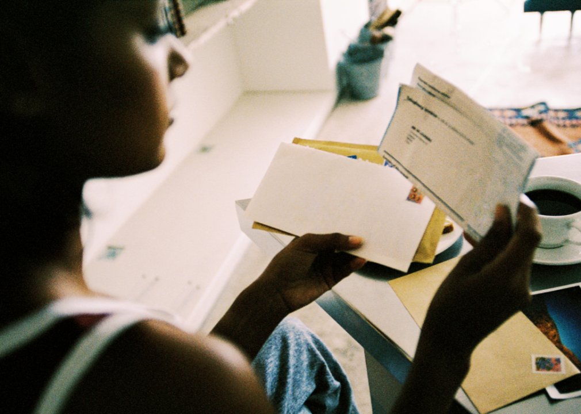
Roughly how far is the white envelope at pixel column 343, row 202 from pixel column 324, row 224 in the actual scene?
About 3.5 cm.
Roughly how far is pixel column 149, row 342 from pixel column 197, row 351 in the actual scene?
About 3.7 cm.
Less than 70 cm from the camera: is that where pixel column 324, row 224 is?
Yep.
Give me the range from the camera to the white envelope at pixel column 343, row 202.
About 53.4 cm.
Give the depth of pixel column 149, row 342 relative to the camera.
About 35.4 cm.
